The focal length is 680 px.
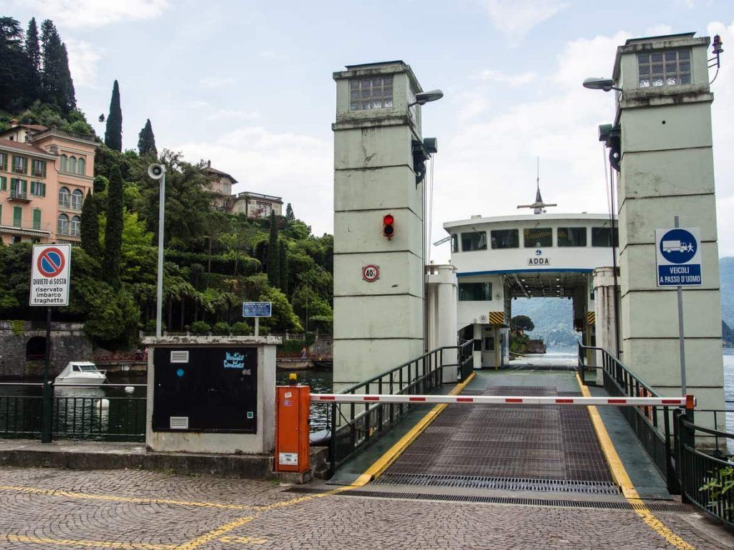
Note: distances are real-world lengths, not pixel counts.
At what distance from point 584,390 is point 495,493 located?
9853 mm

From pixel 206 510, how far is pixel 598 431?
23.3 feet

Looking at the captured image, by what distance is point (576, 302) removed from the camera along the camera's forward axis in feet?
133

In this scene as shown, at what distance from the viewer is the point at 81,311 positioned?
191 feet

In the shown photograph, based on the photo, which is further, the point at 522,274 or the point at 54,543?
the point at 522,274

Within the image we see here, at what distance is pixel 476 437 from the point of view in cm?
1141

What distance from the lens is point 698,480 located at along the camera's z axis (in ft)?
23.6

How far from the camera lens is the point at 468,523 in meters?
6.67

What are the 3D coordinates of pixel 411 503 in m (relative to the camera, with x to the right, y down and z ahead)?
(0.49, 2.56, 7.66)

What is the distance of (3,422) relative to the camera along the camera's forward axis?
11547 millimetres

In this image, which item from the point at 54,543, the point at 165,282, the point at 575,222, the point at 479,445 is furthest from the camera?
the point at 165,282

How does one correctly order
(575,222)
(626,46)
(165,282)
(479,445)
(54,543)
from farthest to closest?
(165,282), (575,222), (626,46), (479,445), (54,543)

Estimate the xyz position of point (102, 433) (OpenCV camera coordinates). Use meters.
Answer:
(-4.13, 2.48, 10.72)

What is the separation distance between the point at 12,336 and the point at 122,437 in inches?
1965

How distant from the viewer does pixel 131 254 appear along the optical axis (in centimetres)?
6656

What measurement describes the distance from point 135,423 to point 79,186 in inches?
2756

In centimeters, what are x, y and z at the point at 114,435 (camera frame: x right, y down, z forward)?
(-396, 252, 1073)

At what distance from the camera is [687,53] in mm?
14094

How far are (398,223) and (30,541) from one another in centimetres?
1087

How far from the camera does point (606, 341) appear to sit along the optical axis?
61.6 ft

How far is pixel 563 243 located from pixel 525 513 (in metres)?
23.2

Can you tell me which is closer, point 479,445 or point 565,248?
point 479,445
